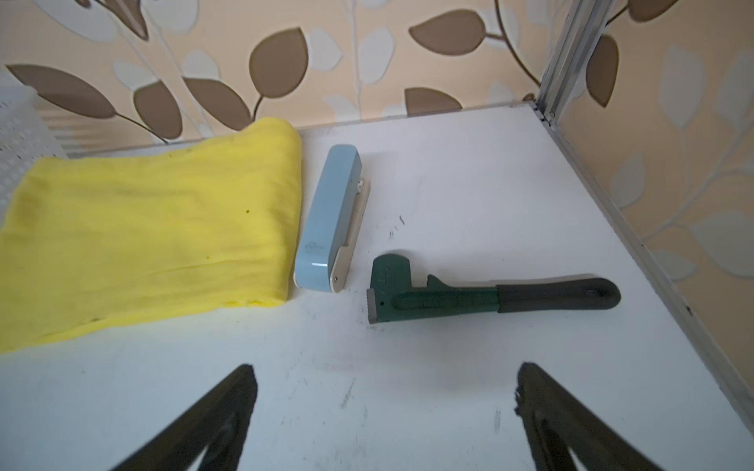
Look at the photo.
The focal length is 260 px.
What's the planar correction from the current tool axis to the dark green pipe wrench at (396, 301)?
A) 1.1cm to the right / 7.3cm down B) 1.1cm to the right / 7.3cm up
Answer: A) 1.1cm to the right / 7.3cm down
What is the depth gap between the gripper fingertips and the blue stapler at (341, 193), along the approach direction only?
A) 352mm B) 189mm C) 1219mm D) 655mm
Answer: B) 189mm
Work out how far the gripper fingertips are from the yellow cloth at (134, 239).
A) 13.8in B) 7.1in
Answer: A) 13.8in
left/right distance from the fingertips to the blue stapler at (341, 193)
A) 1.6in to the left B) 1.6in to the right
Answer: A) 1.6in to the left
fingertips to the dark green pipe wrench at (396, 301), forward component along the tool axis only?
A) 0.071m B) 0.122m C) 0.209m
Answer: B) 0.122m
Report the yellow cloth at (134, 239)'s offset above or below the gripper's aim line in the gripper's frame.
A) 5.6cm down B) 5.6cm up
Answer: A) 5.6cm down
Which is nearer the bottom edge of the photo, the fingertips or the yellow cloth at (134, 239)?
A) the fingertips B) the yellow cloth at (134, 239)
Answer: A) the fingertips
